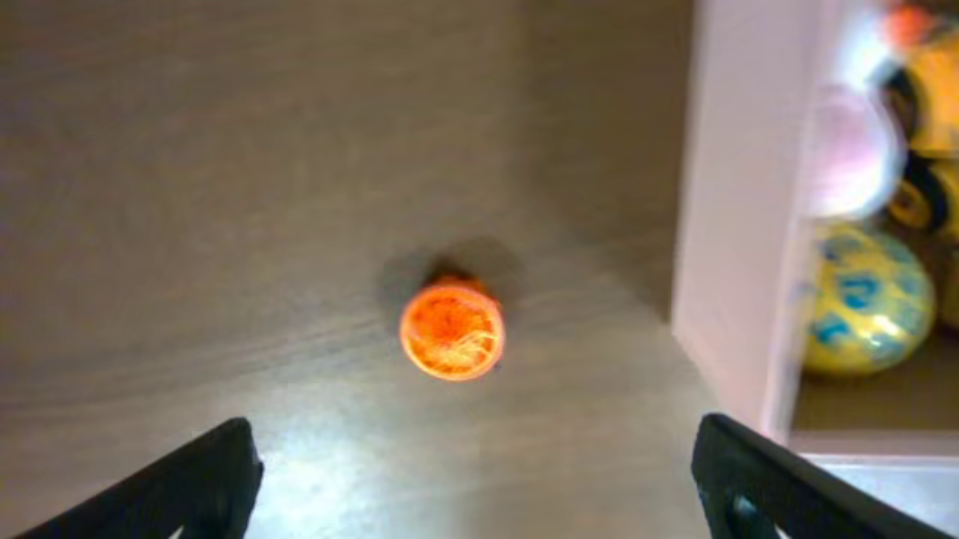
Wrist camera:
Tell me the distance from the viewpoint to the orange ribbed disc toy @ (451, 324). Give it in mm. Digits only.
239

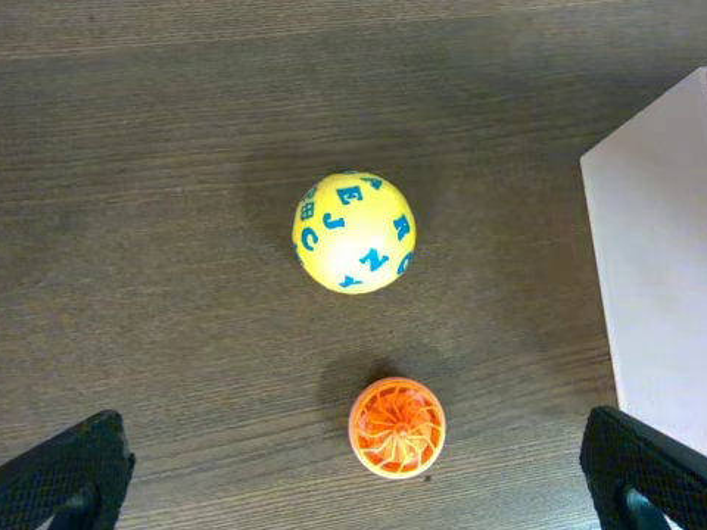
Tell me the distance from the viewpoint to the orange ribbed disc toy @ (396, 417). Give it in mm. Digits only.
252

